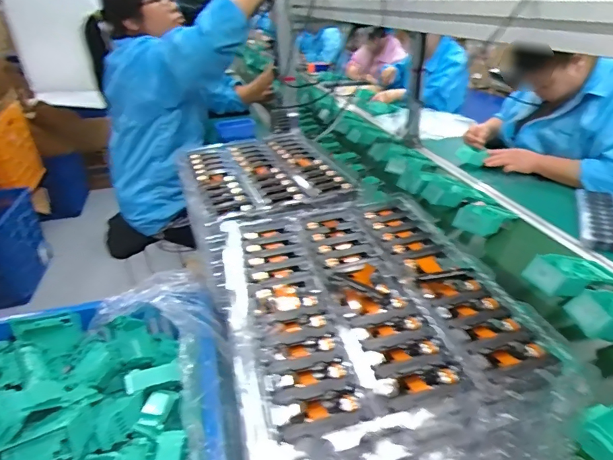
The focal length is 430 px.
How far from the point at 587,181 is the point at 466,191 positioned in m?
0.345

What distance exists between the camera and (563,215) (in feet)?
3.692

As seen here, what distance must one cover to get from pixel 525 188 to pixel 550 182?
0.070 meters

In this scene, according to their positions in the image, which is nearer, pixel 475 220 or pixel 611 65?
pixel 475 220

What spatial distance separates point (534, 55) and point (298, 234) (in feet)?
3.253

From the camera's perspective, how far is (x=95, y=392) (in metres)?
0.621

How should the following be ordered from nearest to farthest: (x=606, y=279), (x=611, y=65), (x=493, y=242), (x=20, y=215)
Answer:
(x=606, y=279) → (x=493, y=242) → (x=611, y=65) → (x=20, y=215)

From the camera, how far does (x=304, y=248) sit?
0.541 metres

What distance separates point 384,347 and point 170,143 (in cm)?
134.2

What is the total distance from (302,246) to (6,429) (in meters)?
0.382

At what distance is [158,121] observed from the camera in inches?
58.35

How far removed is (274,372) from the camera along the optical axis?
0.369 m

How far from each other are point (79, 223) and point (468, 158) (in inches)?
86.65

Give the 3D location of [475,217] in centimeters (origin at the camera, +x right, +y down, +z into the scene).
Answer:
(39.7, -3.0, 97.6)

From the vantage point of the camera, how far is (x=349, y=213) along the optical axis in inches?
24.53

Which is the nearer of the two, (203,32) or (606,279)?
(606,279)

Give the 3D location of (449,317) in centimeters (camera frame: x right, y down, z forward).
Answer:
(13.7, 8.3, 39.9)

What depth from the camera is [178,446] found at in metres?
0.507

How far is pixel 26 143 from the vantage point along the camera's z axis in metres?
2.416

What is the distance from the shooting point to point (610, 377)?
1.959ft

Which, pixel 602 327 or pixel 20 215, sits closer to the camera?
pixel 602 327

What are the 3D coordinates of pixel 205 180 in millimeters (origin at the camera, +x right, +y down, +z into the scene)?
(-178, -88, 791)

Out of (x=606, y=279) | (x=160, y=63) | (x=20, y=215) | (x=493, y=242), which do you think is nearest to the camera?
(x=606, y=279)
